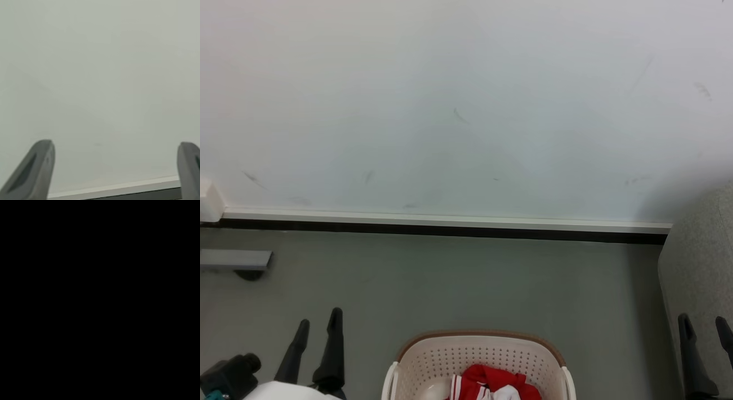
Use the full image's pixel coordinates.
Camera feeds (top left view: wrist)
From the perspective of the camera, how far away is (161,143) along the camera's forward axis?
0.665 metres

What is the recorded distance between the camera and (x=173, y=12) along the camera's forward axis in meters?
0.536

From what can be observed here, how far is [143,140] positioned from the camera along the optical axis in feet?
2.200

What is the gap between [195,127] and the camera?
631 millimetres

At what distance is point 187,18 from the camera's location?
1.755ft

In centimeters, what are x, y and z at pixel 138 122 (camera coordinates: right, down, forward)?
(7.9, 4.7, 65.1)

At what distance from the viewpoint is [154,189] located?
2.351 ft

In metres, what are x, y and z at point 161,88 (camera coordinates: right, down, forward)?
(0.119, -0.022, 0.605)

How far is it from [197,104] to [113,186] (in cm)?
29.7

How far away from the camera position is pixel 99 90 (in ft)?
2.073

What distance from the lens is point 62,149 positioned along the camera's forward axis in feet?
2.376

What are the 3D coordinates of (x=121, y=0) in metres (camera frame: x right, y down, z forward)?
(0.036, -0.168, 0.544)

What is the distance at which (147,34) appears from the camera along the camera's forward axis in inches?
22.11

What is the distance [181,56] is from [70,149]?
330 millimetres
